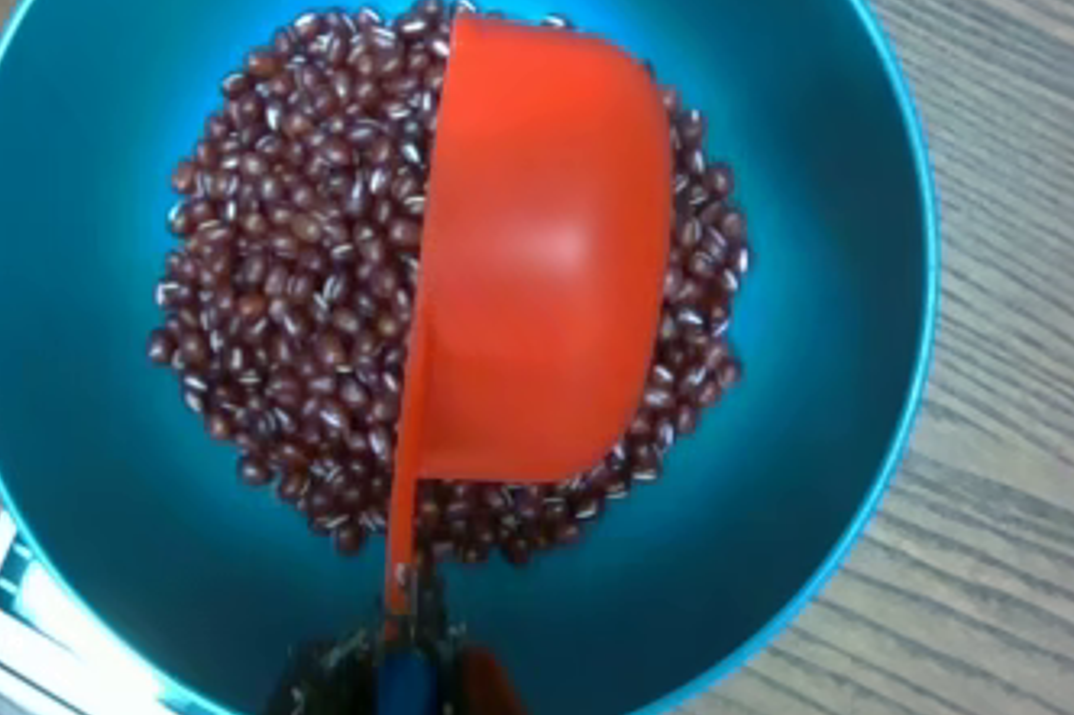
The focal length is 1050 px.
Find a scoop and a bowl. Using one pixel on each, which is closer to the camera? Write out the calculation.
Scoop: at (532, 250), depth ≈ 11.8 cm
Bowl: at (66, 105), depth ≈ 20.0 cm
Compare the depths: 11.8 < 20.0
Answer: scoop
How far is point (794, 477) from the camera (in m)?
0.189
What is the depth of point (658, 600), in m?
0.197
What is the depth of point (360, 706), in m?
0.079
